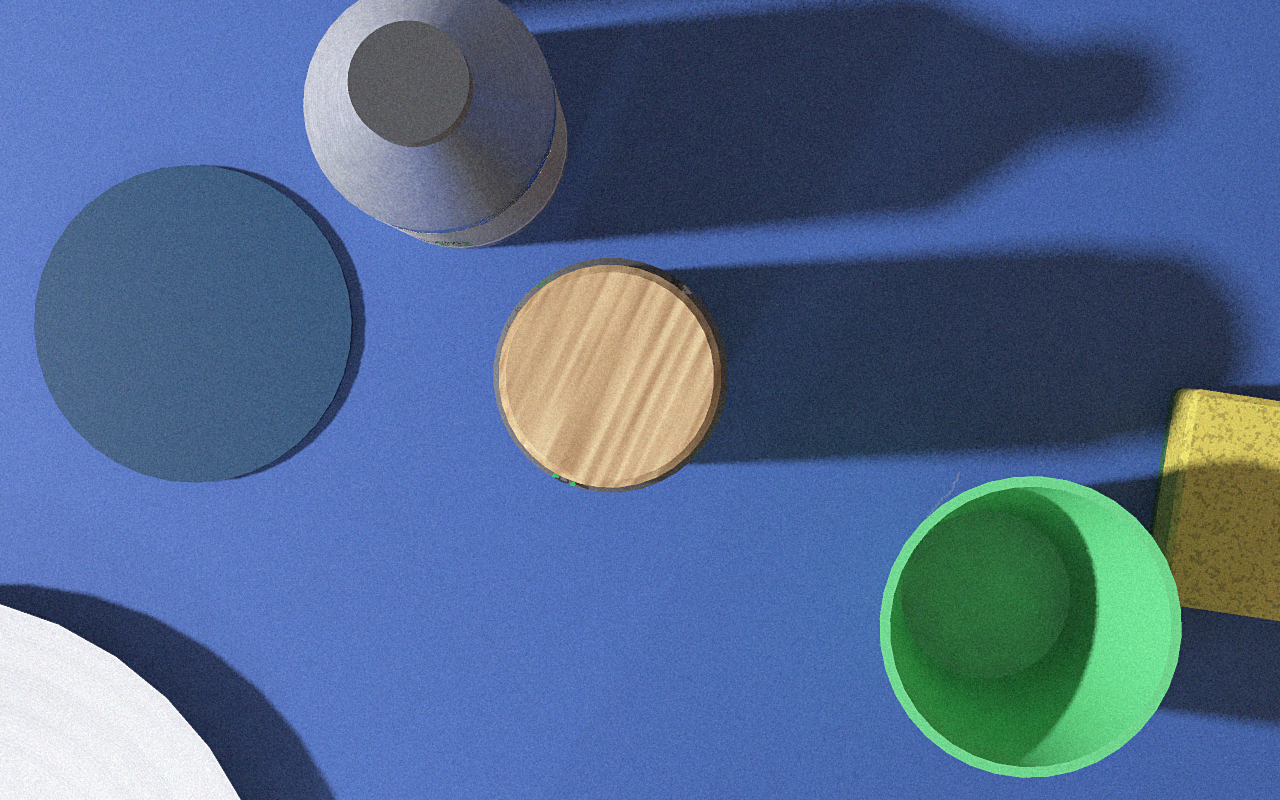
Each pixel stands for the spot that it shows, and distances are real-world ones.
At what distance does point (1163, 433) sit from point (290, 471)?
28.4cm

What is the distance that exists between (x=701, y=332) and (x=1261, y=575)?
226mm

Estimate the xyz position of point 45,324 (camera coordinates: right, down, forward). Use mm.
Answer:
(-192, -24, 738)

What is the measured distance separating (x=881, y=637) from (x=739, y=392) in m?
0.118

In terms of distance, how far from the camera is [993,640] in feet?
2.429

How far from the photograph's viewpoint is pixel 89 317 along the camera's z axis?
0.738 metres

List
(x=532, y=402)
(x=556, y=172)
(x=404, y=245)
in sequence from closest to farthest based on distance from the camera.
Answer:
(x=532, y=402), (x=556, y=172), (x=404, y=245)

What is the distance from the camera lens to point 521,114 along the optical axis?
1.977 feet

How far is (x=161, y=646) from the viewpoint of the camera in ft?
2.442

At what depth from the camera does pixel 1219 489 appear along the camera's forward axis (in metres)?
0.713

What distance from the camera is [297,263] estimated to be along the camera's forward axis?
2.419ft

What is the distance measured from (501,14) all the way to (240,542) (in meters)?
0.221

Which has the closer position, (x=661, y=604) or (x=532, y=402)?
(x=532, y=402)

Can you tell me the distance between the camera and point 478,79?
1.920ft

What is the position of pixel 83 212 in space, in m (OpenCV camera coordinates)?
(-0.179, -0.060, 0.737)

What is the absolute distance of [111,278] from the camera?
2.419 feet

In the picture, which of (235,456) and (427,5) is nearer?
(427,5)
